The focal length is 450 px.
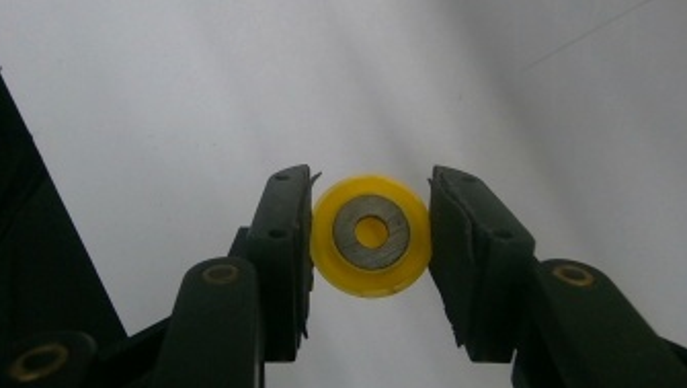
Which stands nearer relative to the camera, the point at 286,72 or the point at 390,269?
the point at 390,269

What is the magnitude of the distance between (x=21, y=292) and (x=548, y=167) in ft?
0.99

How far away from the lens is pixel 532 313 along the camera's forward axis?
0.07 metres

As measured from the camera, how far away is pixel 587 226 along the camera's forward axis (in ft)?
0.63

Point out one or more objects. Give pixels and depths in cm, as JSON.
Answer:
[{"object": "small disc", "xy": [370, 235], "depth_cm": 8.8}]

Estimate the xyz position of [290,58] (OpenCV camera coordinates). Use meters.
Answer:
(-0.024, -0.062, 0.202)

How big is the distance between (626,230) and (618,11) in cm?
9.5

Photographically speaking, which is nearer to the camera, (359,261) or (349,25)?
(359,261)

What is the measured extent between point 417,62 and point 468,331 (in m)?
0.15

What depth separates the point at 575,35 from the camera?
0.20 meters

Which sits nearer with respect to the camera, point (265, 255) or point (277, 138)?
point (265, 255)

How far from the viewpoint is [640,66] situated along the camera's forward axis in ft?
0.63

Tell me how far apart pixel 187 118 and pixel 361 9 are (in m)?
0.09

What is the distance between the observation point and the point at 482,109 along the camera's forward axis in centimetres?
19.7

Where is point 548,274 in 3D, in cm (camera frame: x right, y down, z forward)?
(3.2, 1.3, 7.0)

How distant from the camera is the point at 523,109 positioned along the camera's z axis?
19.6cm

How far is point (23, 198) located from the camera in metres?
0.28

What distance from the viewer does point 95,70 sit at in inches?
8.11
